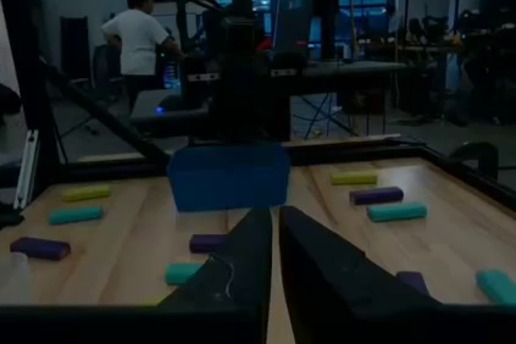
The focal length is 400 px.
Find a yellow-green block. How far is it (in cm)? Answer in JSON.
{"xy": [96, 192], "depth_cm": 67.8}
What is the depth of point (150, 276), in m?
0.44
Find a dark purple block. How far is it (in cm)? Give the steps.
Location: (382, 194)
Endpoints: (350, 198), (402, 193)
Size in the image = √((402 - 350)² + (198 - 193)²) = 52 px
Physical size ≈ 8.0 cm
Distance = focal length × physical size / size in the image = 400 × 8.0 / 52 = 61.5 cm
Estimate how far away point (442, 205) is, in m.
0.56
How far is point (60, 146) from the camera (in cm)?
78.0
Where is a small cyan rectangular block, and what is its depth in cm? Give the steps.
Location: (403, 211)
Endpoints: (367, 214), (426, 210)
Size in the image = √((426 - 367)² + (214 - 210)²) = 59 px
Physical size ≈ 8.1 cm
Distance = focal length × physical size / size in the image = 400 × 8.1 / 59 = 54.9 cm
